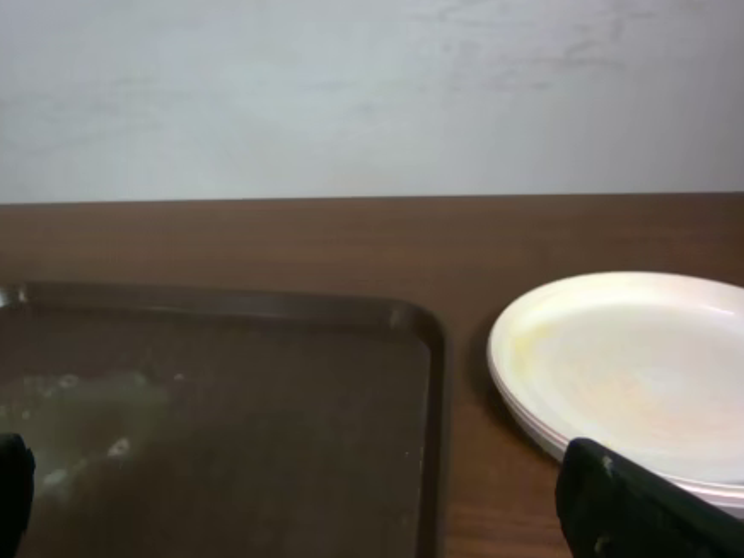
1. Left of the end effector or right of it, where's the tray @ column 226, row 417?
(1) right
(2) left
(2)
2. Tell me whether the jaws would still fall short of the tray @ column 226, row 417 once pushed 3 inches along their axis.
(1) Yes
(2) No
(1)
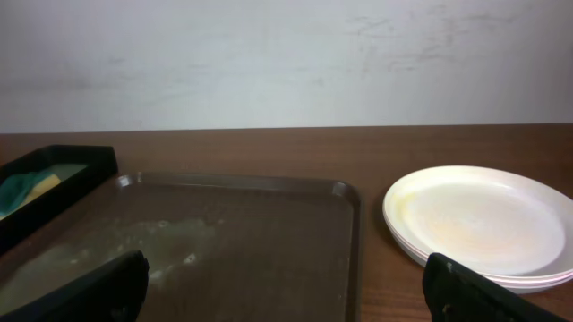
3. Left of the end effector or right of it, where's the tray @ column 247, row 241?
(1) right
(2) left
(2)
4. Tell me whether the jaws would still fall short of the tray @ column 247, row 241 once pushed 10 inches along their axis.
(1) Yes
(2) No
(2)
